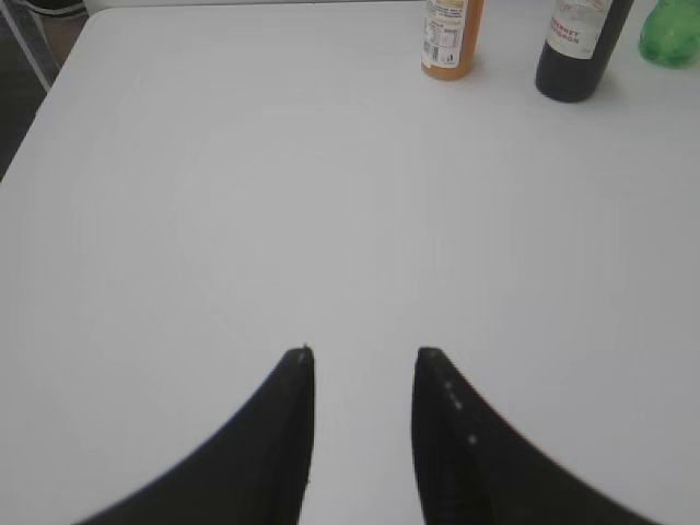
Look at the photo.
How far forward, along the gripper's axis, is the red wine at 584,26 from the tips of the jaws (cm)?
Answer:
38.6 cm.
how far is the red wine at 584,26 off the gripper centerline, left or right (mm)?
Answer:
188 mm right.
